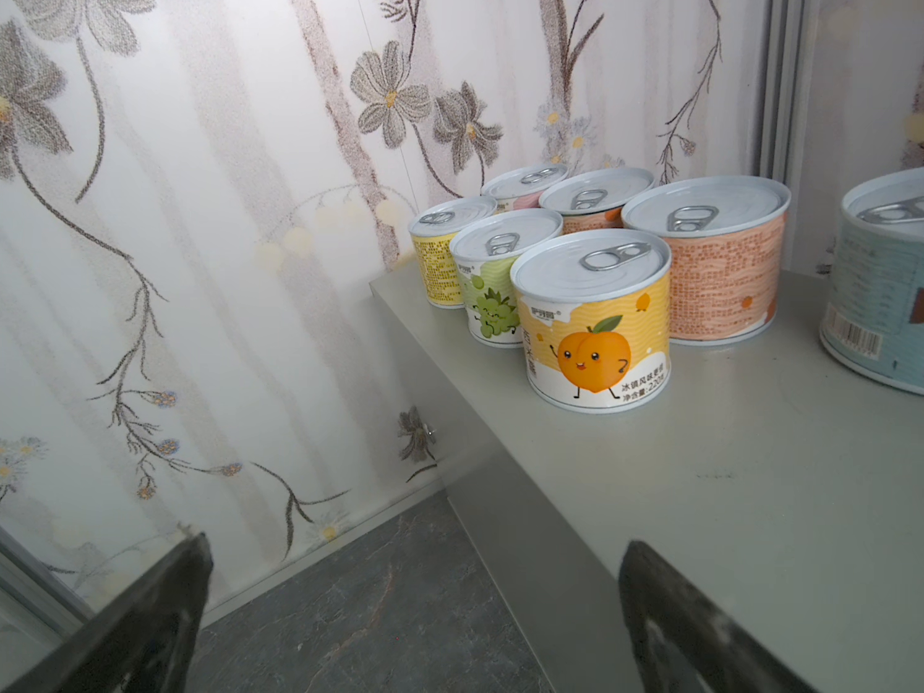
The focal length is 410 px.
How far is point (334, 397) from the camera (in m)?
0.58
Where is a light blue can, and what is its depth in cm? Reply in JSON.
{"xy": [882, 320], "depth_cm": 16.8}
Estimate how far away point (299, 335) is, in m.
0.54
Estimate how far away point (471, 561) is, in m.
0.53
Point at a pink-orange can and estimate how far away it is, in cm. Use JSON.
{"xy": [717, 220], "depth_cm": 20.8}
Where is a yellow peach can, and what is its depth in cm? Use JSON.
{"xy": [589, 279], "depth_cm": 19.9}
